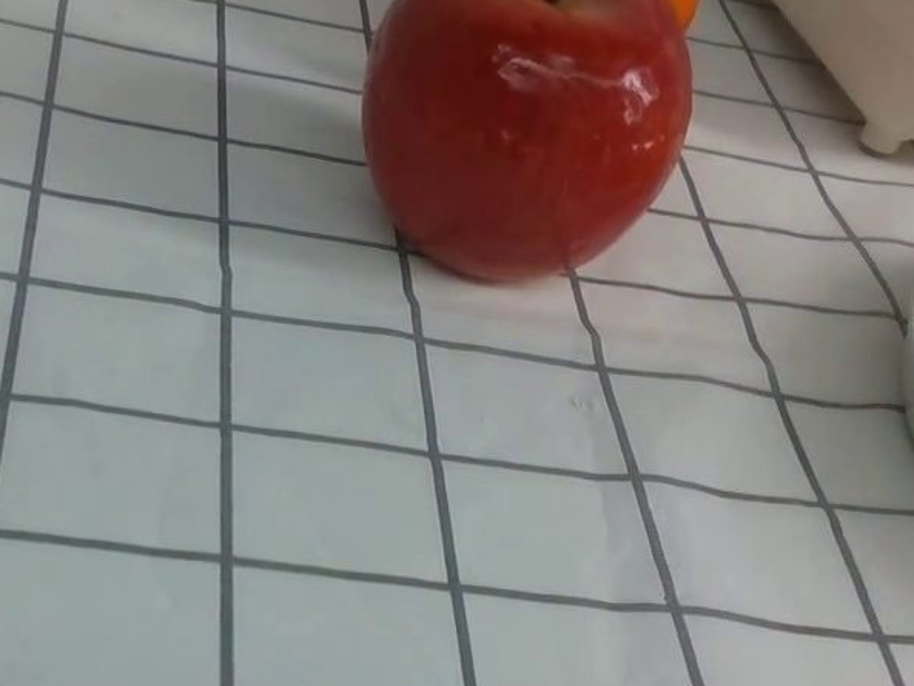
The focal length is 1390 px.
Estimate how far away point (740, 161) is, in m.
0.422
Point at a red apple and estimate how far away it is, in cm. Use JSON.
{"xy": [523, 117], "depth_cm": 30.2}
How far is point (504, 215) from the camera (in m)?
0.314
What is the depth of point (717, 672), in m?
0.269
